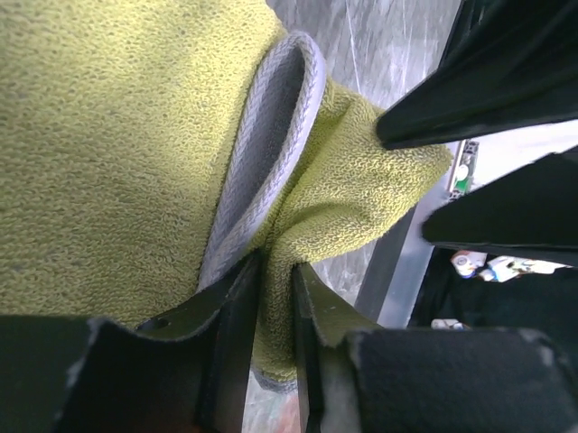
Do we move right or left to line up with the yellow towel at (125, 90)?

Left

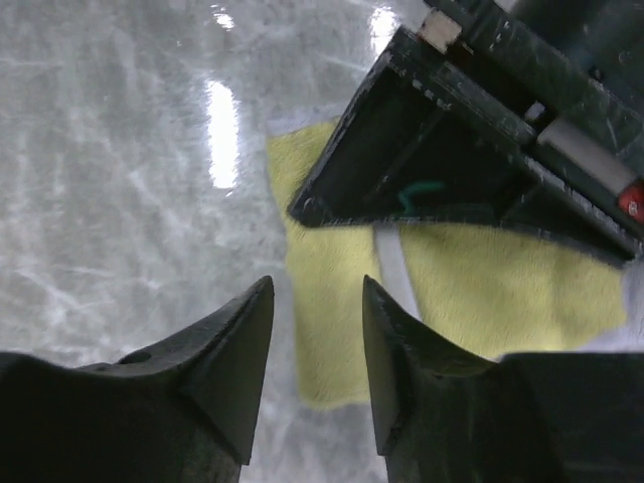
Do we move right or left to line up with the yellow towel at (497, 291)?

Right

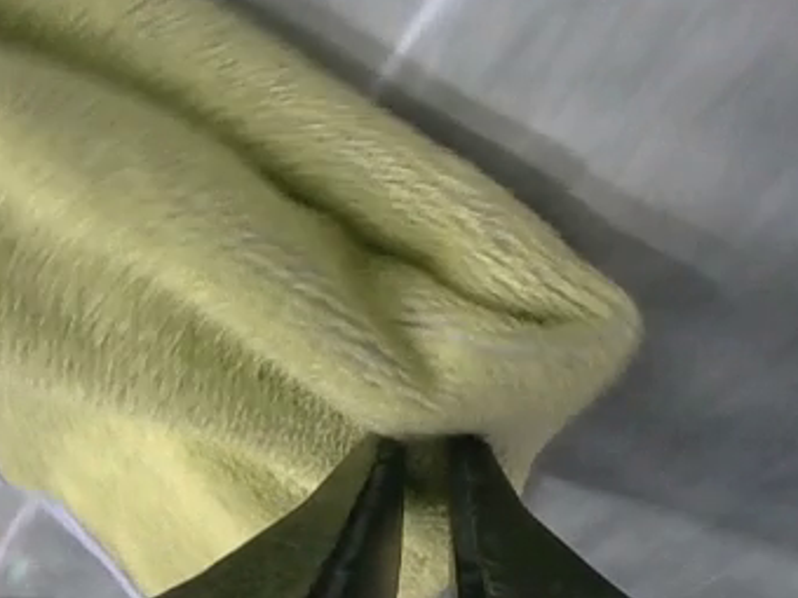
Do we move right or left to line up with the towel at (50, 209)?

Left

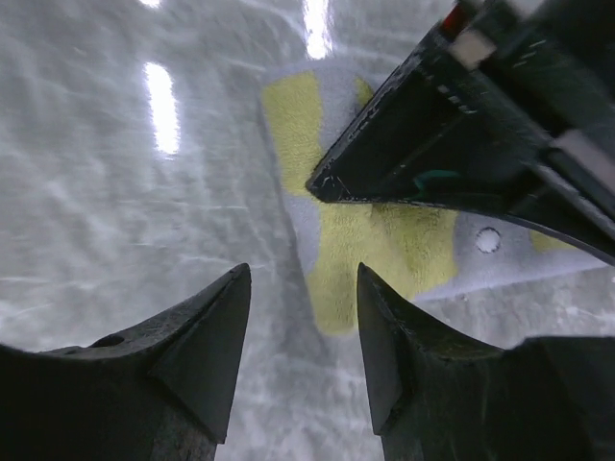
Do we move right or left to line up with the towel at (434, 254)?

Right

